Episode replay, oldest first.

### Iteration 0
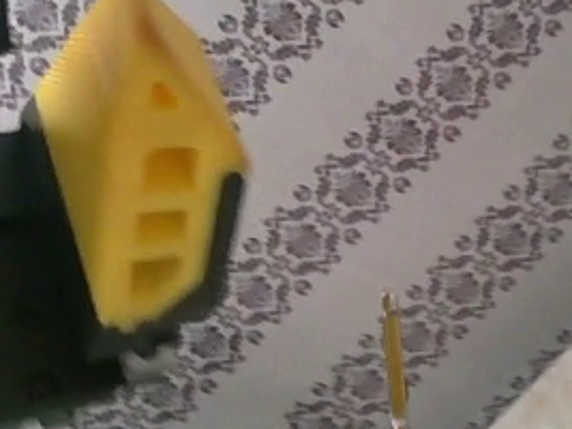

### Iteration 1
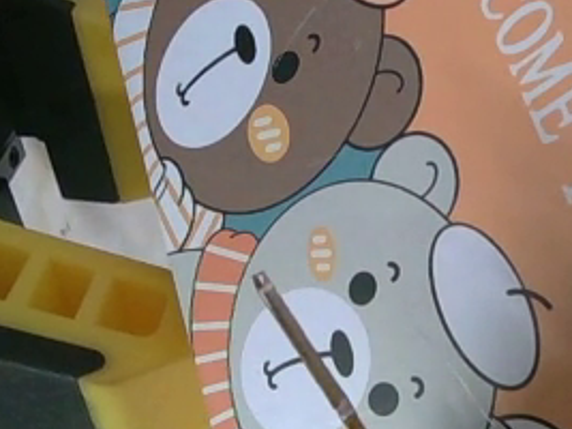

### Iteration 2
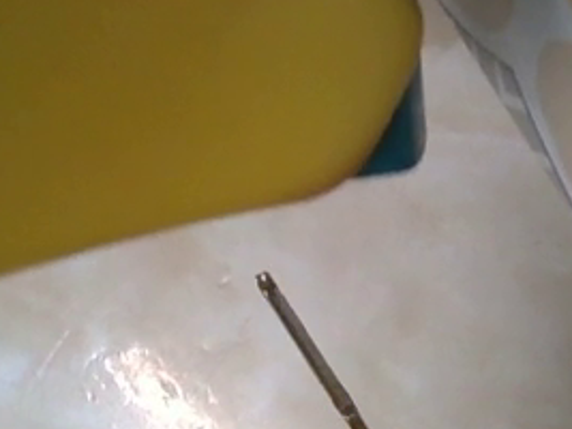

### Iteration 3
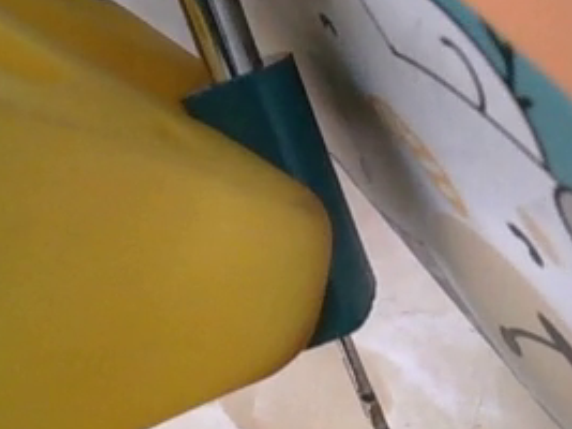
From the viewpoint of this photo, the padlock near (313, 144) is 81 mm away.
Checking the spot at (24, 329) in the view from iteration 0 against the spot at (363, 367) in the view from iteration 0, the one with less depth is the spot at (24, 329) in the view from iteration 0.
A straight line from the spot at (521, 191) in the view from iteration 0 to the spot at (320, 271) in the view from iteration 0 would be 184 mm long.
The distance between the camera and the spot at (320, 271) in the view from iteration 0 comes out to 711 mm.
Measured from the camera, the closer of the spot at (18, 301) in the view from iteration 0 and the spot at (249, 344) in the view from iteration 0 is the spot at (18, 301) in the view from iteration 0.
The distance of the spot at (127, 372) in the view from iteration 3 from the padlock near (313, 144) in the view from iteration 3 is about 28 mm.
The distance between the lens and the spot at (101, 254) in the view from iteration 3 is 59 mm.
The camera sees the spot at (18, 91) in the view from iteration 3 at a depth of 57 mm.
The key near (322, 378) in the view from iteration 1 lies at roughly 109 mm from the camera.
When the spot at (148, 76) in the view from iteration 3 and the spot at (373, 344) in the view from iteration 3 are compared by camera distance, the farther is the spot at (373, 344) in the view from iteration 3.
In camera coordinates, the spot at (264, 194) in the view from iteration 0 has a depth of 690 mm.
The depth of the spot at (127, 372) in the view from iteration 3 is 64 mm.
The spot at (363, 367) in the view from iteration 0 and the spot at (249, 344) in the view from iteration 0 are 101 mm apart.
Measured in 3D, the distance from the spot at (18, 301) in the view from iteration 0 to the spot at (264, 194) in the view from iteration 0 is 505 mm.
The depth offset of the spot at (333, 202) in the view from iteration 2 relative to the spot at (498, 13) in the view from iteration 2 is 63 mm.
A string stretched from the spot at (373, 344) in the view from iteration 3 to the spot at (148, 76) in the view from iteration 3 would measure 82 mm.
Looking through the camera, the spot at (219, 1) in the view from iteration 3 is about 83 mm away.
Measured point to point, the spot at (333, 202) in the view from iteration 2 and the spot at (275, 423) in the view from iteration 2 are 37 mm apart.
